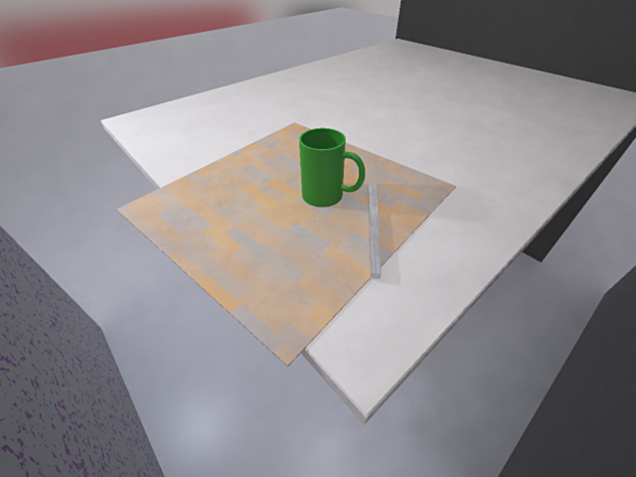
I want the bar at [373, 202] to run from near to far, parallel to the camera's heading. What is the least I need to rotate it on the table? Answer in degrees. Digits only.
6
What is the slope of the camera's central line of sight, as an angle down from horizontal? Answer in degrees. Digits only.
45
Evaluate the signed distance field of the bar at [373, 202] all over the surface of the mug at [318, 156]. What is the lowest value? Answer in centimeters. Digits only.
2.6
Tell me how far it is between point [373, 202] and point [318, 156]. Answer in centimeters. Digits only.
12.1
